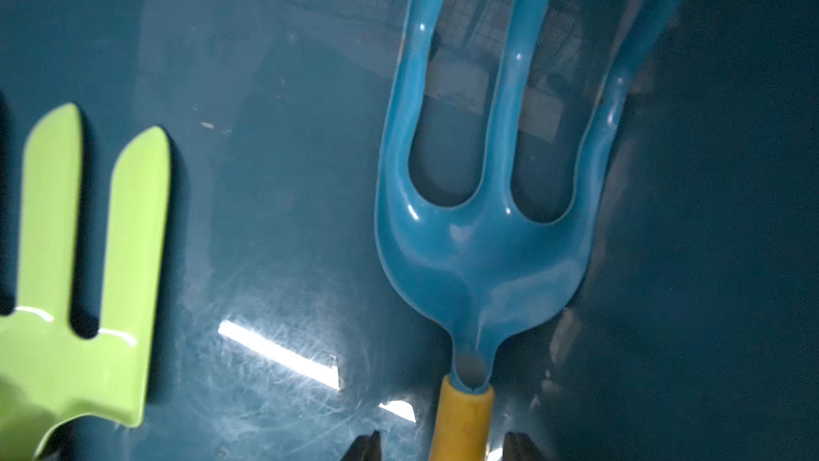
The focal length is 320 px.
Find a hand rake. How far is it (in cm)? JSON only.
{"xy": [483, 258], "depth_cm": 9.9}
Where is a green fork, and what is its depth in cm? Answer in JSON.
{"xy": [66, 269], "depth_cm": 9.4}
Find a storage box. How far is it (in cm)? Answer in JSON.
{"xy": [271, 191], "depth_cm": 9.8}
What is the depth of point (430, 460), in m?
0.10
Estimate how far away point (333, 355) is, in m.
0.11
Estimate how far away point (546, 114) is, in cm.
9.7
